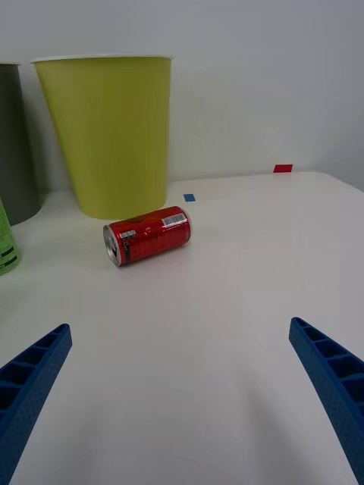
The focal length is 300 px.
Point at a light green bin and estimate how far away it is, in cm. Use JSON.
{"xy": [108, 129], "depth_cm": 41.4}
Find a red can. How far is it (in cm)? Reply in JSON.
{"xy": [146, 234], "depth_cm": 35.8}
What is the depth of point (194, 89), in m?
0.576
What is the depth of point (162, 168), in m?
0.503
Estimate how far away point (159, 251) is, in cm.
38.0
